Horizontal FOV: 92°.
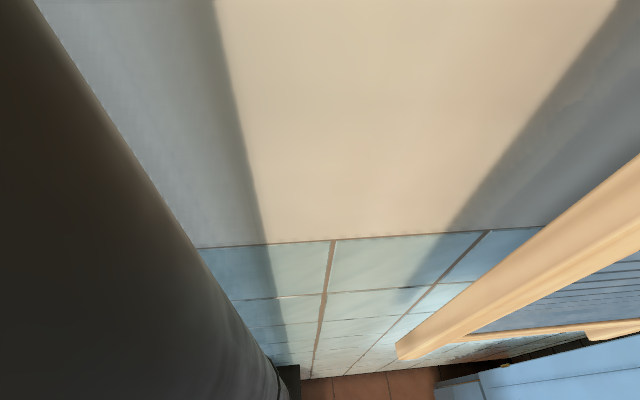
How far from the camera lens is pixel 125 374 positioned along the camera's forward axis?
2.93 inches

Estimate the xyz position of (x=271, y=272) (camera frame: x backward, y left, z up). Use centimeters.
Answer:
(-32.7, 5.2, -7.7)

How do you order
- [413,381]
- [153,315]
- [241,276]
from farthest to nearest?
1. [413,381]
2. [241,276]
3. [153,315]

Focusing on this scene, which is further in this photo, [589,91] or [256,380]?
[256,380]

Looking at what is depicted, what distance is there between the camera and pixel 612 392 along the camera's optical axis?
0.552 m

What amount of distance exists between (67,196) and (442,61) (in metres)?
0.149

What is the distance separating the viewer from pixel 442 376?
1414 millimetres

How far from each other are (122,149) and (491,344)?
119.8 cm

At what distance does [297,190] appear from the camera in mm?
214

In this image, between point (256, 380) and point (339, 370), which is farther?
point (339, 370)

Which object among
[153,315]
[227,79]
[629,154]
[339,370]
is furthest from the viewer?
[339,370]

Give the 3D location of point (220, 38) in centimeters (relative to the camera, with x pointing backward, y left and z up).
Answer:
(-12.5, 4.0, 6.6)

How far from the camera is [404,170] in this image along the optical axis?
20.7cm

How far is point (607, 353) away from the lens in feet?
1.843

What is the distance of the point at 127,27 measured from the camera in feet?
0.387

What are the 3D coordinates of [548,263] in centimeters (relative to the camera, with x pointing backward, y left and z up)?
(-15.4, -11.4, -3.2)

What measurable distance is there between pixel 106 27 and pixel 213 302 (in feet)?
0.390

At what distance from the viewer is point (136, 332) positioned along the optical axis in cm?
7.4

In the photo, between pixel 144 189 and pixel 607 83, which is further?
pixel 607 83

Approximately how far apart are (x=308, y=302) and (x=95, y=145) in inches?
15.67

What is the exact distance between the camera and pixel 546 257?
15.5 centimetres

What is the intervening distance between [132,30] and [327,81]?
3.20 inches

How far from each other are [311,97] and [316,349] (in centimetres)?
73.9
